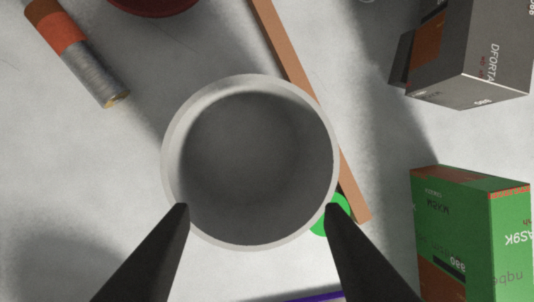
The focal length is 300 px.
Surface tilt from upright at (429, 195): 0°
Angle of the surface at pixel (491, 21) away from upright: 80°
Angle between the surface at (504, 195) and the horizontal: 0°
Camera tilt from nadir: 10°
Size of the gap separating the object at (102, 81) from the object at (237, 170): 0.042 m
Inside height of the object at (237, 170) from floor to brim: 0.067 m
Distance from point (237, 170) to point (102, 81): 0.105 m
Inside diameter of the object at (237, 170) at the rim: 0.086 m
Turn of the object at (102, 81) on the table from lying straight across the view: 53°
